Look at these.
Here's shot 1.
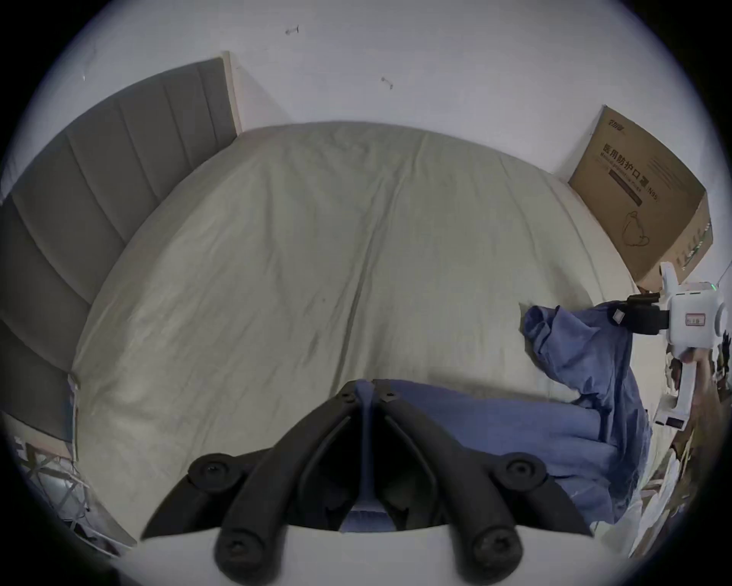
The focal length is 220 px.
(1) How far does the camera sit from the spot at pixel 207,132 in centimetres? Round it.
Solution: 44 cm.
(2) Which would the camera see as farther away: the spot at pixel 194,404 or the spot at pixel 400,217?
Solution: The spot at pixel 400,217.
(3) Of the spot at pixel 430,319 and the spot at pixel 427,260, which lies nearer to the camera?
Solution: The spot at pixel 430,319.
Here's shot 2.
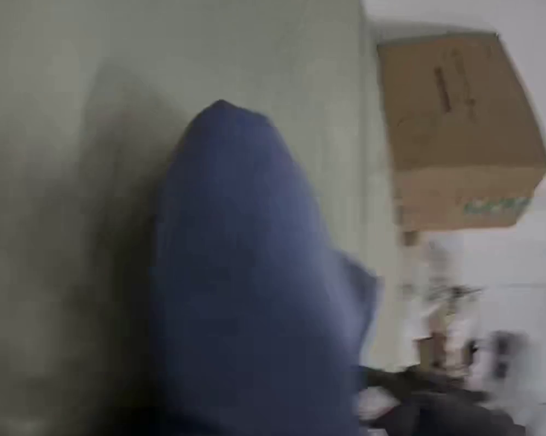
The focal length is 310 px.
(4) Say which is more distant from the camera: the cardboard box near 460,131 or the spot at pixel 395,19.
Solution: The spot at pixel 395,19.
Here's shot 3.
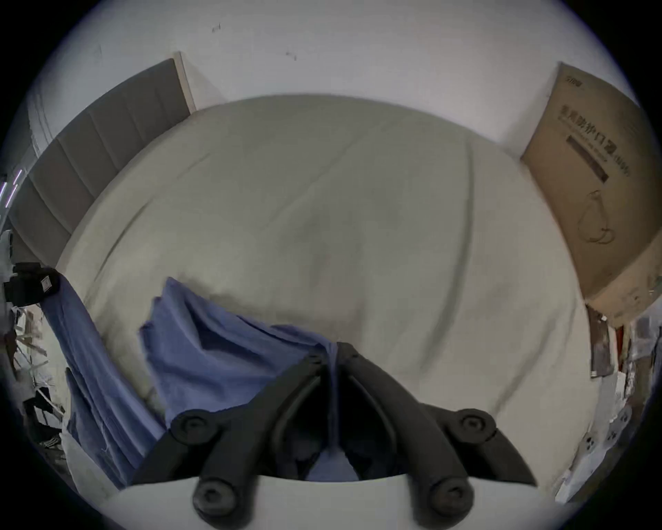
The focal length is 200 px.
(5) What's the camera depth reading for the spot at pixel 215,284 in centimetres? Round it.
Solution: 18 cm.
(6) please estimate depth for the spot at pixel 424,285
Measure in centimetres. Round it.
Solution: 19 cm.
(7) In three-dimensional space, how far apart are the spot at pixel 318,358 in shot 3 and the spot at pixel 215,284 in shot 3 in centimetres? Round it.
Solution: 15 cm.
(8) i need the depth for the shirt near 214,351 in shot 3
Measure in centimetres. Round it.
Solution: 15 cm.
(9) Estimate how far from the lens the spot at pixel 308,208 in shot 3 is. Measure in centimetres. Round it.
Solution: 23 cm.
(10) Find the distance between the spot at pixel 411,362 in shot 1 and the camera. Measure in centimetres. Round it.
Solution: 20 cm.
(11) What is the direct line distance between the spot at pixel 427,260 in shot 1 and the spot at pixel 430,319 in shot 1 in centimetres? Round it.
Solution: 9 cm.
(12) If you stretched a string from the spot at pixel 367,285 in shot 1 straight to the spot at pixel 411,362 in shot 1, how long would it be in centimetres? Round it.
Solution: 10 cm.
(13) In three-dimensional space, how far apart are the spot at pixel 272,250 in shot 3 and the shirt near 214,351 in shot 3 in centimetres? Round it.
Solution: 12 cm.
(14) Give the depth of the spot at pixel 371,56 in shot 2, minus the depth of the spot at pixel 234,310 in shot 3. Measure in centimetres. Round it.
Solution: 59 cm.
